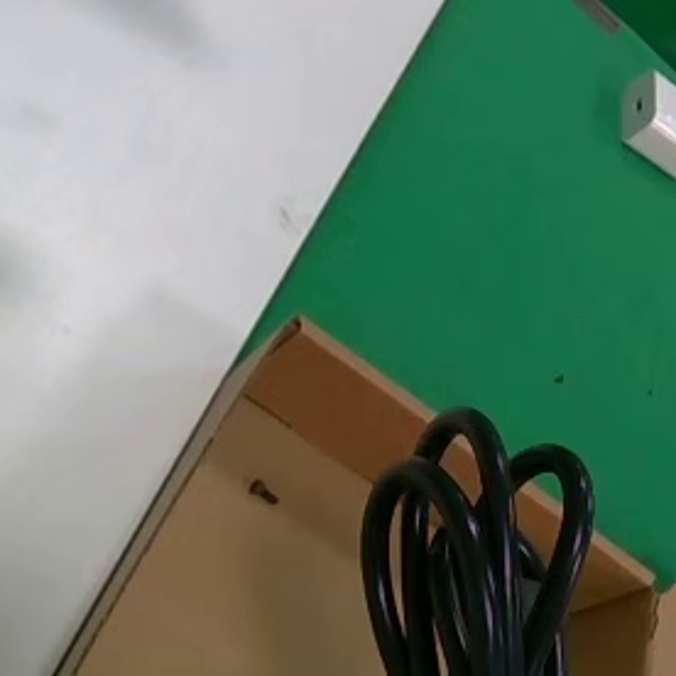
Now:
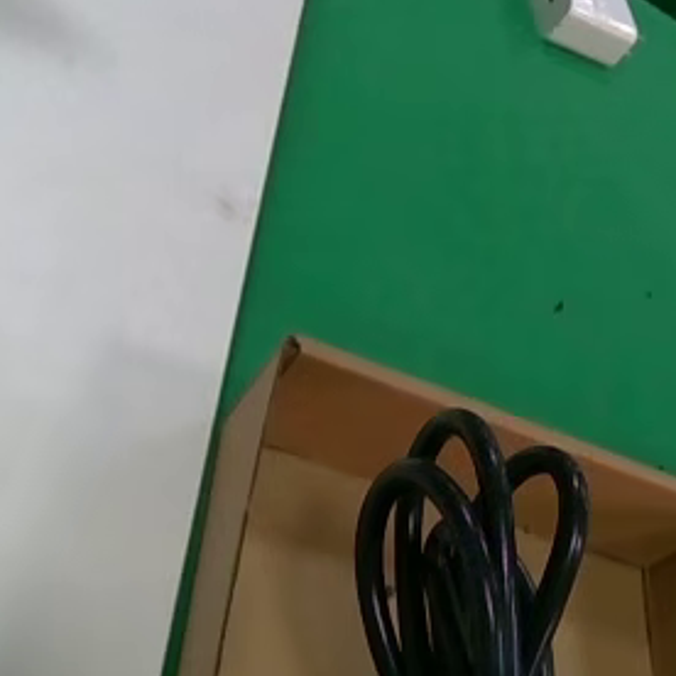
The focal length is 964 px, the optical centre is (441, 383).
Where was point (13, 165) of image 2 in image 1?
[119, 137]
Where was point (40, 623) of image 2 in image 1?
[26, 504]
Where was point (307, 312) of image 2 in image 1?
[328, 320]
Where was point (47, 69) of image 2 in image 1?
[171, 66]
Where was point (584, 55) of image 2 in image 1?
[657, 165]
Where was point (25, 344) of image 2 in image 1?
[84, 282]
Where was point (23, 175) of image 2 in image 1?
[124, 147]
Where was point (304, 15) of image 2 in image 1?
[407, 72]
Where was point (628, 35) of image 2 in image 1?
out of view
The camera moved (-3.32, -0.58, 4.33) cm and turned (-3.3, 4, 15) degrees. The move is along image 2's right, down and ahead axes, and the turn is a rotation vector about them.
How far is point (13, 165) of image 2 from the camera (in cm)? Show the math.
Same point in image 1: (119, 137)
Lens distortion: small
With the camera's turn undone = (119, 137) rotated by (3.3, -4, -15) degrees = (-25, 175)
Disparity in x = -25 - 13 = -38 px
Pixels from centre = -25 - 441 = -466 px
Depth = (focal length * move right - pixels from centre * move ahead) / disparity = (964 * (-3.32) - (-466) * 4.33) / (-38) = (-3200.48 - (-2017.78)) / (-38) = -1182.7 / (-38) = 31.1 cm
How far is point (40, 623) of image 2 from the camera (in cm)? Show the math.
Same point in image 1: (26, 504)
Lens distortion: small
With the camera's turn undone = (26, 504) rotated by (3.3, -4, -15) degrees = (-12, 566)
Disparity in y = 566 - 623 = -57 px
Pixels from centre = 566 - 383 = 183 px
Depth = (focal length * move down - pixels from centre * move ahead) / disparity = (964 * (-0.58) - 183 * 4.33) / (-57) = (-559.12 - 792.39) / (-57) = -1351.51 / (-57) = 23.7 cm
